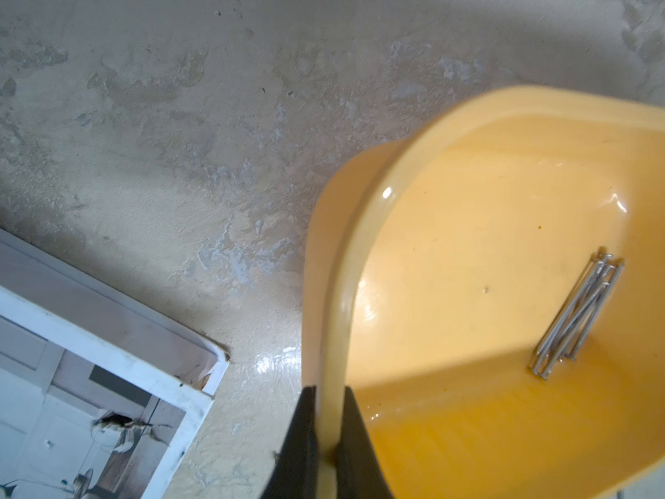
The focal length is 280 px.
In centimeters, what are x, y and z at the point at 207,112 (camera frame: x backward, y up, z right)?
(-17.2, 8.0, -7.8)

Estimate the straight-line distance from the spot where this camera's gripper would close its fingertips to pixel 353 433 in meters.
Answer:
0.024

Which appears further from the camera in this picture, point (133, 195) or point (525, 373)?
point (525, 373)

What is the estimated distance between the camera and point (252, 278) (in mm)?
191

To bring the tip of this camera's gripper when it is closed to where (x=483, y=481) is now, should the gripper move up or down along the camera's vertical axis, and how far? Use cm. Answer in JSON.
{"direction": "down", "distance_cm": 6.1}

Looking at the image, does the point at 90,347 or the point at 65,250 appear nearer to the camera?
the point at 90,347

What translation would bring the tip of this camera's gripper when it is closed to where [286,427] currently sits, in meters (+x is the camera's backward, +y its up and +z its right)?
(-0.115, -0.076, -0.034)

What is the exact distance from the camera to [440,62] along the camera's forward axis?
0.574 feet

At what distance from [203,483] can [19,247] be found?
0.650 feet

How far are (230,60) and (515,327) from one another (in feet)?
0.810

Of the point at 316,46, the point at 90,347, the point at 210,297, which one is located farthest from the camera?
the point at 210,297

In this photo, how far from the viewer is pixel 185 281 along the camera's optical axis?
0.188 metres

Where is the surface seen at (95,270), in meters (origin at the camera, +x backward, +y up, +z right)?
(-0.183, -0.012, -0.155)

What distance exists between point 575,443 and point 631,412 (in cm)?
5.0

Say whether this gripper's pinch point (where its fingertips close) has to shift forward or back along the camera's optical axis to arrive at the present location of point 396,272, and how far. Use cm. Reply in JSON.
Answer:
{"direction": "forward", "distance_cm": 5.4}

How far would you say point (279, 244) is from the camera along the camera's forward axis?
0.188 m

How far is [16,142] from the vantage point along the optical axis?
0.551 ft

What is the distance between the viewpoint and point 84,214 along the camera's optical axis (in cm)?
17.7

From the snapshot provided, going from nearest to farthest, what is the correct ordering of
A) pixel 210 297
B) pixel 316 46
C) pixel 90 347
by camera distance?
1. pixel 90 347
2. pixel 316 46
3. pixel 210 297

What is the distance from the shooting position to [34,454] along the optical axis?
159 millimetres

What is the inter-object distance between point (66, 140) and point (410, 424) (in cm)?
26.1

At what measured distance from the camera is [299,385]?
206 mm

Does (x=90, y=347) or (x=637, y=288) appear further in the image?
(x=637, y=288)

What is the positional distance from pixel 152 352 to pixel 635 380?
0.302 m

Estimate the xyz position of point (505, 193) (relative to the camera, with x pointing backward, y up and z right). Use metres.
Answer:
(-0.157, 0.030, 0.097)

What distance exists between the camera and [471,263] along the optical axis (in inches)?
6.53

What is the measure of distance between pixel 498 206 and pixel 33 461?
0.971ft
